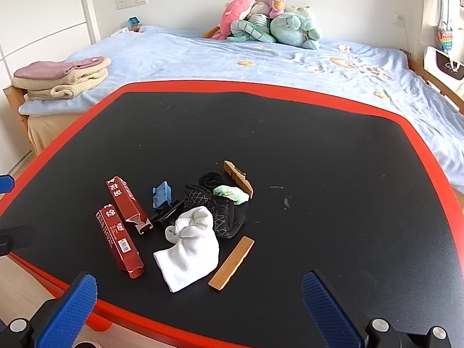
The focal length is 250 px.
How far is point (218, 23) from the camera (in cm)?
129.0
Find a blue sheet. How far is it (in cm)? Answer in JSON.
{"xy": [363, 73], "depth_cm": 78.0}
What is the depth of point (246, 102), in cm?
42.7
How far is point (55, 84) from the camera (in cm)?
68.7
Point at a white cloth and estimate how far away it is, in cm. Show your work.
Pixel: (192, 258)
Opposite edges: (157, 263), (214, 234)
Apparent size = sqrt((214 - 157)^2 + (263 - 234)^2) = 64 px
Physical size ≈ 5.2 cm
Depth = focal length * physical size / apparent size = 250 * 5.2 / 64 = 20.3 cm
